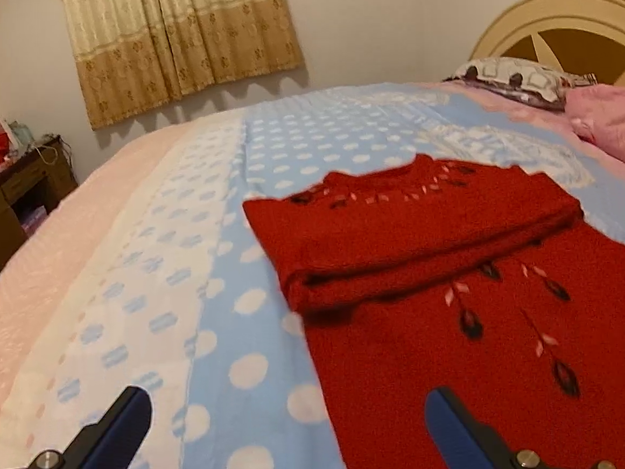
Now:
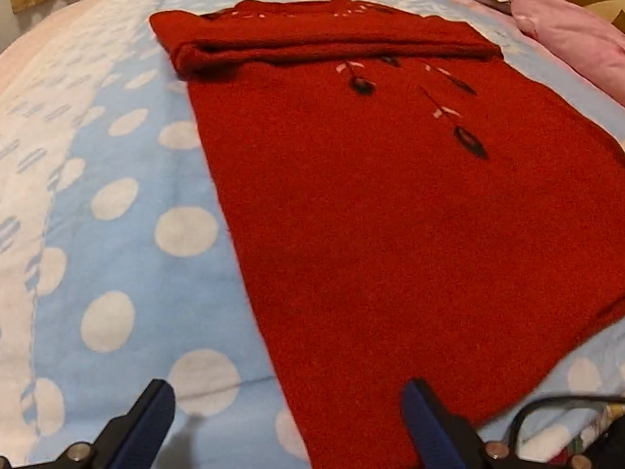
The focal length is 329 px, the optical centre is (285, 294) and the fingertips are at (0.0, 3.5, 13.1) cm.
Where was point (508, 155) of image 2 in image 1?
[595, 382]
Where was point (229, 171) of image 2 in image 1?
[360, 459]
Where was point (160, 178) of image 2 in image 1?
[294, 456]
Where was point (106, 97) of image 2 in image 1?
[215, 317]
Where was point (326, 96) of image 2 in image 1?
[440, 347]
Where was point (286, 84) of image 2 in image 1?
[401, 333]
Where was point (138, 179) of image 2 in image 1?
[272, 452]
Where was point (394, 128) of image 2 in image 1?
[503, 388]
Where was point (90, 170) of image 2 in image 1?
[218, 428]
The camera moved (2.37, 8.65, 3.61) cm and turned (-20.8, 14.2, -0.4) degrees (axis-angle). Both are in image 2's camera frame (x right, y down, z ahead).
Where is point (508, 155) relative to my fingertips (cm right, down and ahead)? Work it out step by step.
Match in image 1: (595, 382)
Lens distortion: too large to triangulate
Depth by eye ≈ 16.0 cm
Right of the camera ≈ 14.2 cm
Down from the camera ≈ -8.8 cm
From the fingertips = (right, down, depth) - fingertips = (14.2, -8.8, 16.0) - (0.0, 3.5, 13.1) = (14.2, -12.3, 2.9) cm
If I closed now, would that point be between the fingertips? no
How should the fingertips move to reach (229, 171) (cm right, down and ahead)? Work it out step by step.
Match in image 1: (360, 459)
Lens distortion: too large to triangulate
Depth by eye ≈ 15.2 cm
Right of the camera ≈ -2.8 cm
Down from the camera ≈ -6.0 cm
From the fingertips = (right, down, depth) - fingertips = (-2.8, -6.0, 15.2) - (0.0, 3.5, 13.1) = (-2.8, -9.5, 2.1) cm
If I closed now, would that point be between the fingertips? no
